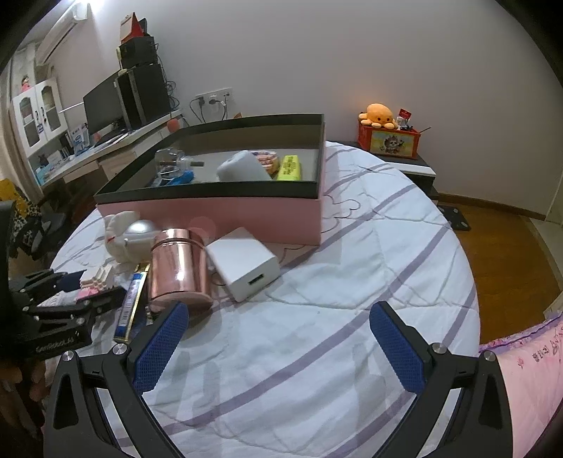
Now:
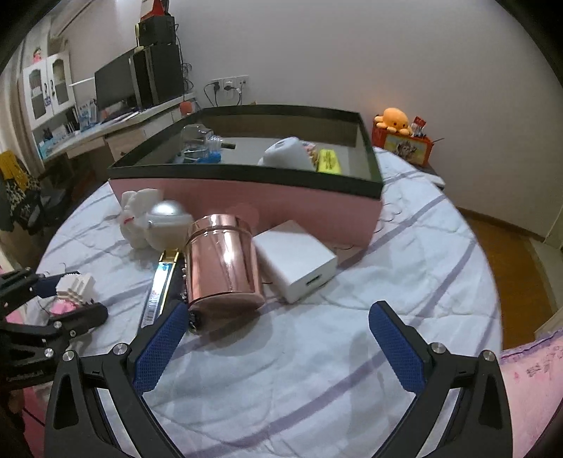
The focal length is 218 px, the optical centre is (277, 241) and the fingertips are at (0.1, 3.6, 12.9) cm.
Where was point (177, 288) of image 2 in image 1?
[147, 292]
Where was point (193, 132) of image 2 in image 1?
[166, 155]
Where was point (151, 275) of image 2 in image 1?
[129, 284]
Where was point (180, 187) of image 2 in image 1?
[150, 208]
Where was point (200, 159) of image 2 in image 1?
[174, 178]
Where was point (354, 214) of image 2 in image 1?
[298, 215]
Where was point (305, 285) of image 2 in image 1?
[248, 284]
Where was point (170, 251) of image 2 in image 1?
[143, 263]
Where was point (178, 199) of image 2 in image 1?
[150, 217]
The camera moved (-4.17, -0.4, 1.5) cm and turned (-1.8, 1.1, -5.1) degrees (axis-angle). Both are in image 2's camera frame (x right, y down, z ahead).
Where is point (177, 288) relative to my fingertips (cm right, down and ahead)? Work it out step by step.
Same point in image 1: (147, 292)
Lens distortion: too large to triangulate
Depth by eye: about 13.0 cm
Right of the camera: about -6.6 cm
Down from the camera: about 3.1 cm
Offset = (right, down, depth) - fingertips = (-6.6, 3.1, 13.0) - (0.1, 3.6, 12.9) = (-6.7, -0.5, 0.1) cm
Would the fingertips close on that exact spot? no
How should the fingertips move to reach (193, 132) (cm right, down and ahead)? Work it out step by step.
Same point in image 1: (166, 155)
Lens distortion: too large to triangulate
Depth by eye: about 22.7 cm
Right of the camera: about -10.2 cm
Down from the camera: about -13.2 cm
Offset = (right, down, depth) - fingertips = (-10.2, -13.2, 22.7) - (0.1, 3.6, 12.9) = (-10.3, -16.8, 9.8) cm
Would the fingertips close on that exact spot? no
